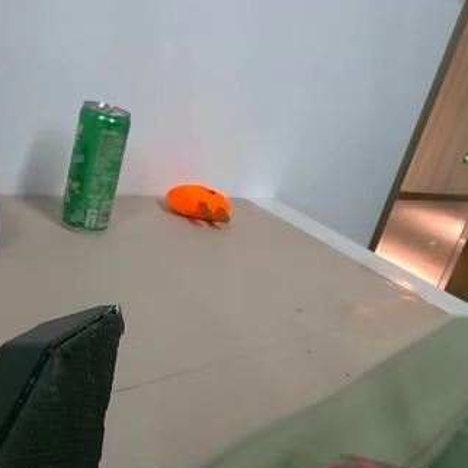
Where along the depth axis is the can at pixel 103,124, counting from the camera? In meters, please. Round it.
0.61 meters
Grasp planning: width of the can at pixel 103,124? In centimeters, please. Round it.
5 centimeters
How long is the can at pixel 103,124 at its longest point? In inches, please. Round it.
6 inches
